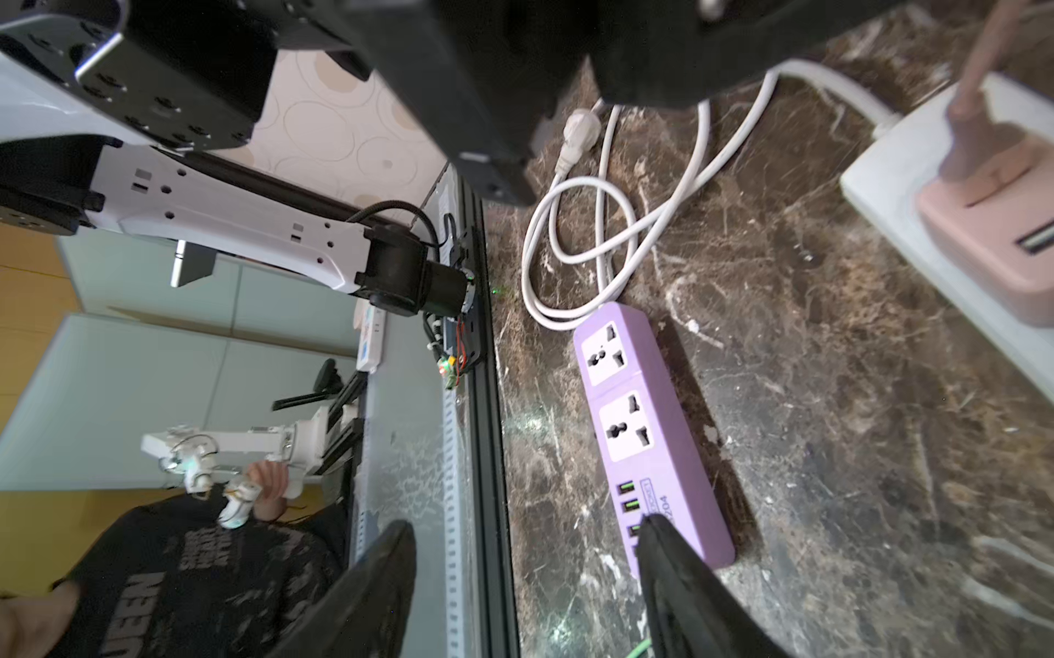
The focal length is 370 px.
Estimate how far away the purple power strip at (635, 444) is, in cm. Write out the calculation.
Physical size: about 5.6 cm
Edges: (602, 456), (688, 427)
Size in the image = sqrt((688 - 602)^2 + (456 - 427)^2) = 91 px
Depth = focal length * physical size / size in the image = 370 * 5.6 / 91 = 22.8 cm
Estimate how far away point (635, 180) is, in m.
0.305
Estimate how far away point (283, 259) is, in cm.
34.9
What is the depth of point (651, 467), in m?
0.213
